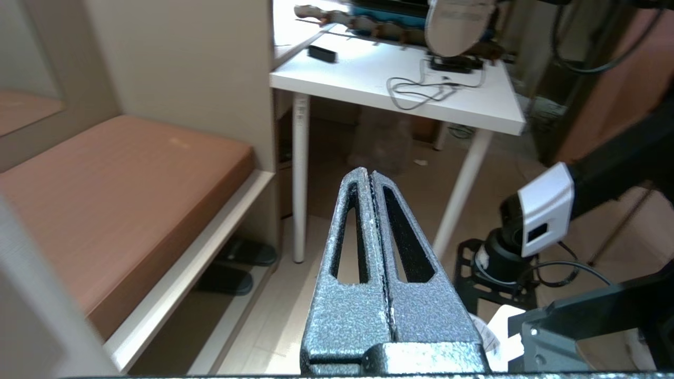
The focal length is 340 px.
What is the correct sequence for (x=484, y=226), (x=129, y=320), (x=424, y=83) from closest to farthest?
1. (x=129, y=320)
2. (x=424, y=83)
3. (x=484, y=226)

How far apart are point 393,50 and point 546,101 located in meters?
1.77

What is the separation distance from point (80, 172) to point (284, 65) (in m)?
0.55

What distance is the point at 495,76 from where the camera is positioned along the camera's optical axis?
3.063ft

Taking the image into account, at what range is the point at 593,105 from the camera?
169.5 cm

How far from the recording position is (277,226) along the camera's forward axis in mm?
1171

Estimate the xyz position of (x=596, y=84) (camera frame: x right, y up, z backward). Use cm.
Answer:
(125.8, 52.3, -164.5)

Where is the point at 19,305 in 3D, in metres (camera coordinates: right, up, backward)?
(-0.255, -0.091, -0.273)

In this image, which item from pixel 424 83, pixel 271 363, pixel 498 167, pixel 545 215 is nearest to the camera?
pixel 545 215

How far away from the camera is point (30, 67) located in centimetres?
83.3

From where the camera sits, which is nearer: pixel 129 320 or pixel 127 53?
pixel 129 320

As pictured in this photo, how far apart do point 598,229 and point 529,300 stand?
131.1 centimetres

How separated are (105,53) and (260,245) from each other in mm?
725

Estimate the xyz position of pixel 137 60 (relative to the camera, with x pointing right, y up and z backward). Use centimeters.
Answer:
(-53.4, 35.4, -91.1)

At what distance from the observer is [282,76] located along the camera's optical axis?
827 millimetres

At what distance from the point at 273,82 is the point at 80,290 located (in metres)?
0.58

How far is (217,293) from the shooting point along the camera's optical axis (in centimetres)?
108.0

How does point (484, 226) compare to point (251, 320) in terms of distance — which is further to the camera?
point (484, 226)

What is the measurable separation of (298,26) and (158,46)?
441 mm

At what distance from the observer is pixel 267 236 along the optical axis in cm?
119.2

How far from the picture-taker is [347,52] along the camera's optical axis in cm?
99.4

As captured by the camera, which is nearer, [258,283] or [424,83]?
[424,83]

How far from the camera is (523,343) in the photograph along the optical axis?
0.29 m
